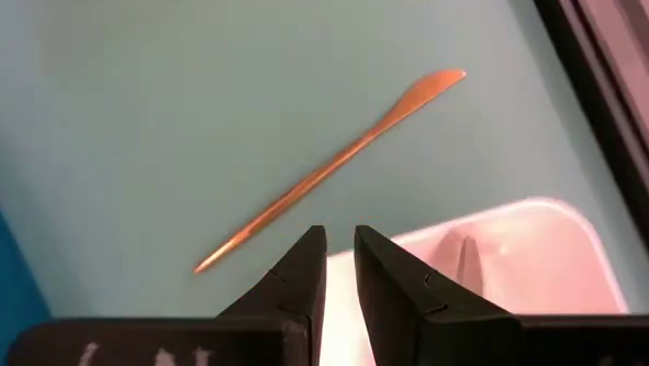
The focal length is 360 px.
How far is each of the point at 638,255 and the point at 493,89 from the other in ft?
0.474

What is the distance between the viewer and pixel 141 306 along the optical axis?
21.5cm

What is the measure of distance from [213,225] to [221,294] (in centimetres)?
4.3

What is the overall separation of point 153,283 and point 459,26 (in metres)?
0.272

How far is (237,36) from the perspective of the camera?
0.249 m

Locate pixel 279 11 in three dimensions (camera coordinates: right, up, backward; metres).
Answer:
(-0.032, 0.123, -0.255)

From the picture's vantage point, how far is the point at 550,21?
0.849 ft

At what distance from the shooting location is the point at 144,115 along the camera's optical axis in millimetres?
235

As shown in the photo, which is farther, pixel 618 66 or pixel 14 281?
pixel 618 66

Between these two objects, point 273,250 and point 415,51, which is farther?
point 415,51

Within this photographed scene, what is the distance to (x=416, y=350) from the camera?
6.4 centimetres

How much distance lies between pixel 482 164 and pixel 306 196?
0.122 metres

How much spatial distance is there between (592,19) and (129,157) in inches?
12.95

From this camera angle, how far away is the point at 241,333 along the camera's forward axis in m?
0.034

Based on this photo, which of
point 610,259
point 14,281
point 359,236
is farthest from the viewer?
point 610,259

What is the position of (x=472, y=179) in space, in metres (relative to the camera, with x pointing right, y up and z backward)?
(0.100, 0.002, -0.244)

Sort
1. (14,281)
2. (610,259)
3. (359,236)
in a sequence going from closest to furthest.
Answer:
(359,236)
(14,281)
(610,259)

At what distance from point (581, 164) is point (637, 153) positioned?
0.030 meters

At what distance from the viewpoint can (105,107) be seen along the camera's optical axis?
9.23 inches

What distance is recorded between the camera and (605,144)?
0.800ft

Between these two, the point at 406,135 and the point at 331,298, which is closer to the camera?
the point at 331,298

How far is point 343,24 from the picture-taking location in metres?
0.256

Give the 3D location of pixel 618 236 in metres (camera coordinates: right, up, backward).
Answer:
(0.195, -0.036, -0.242)
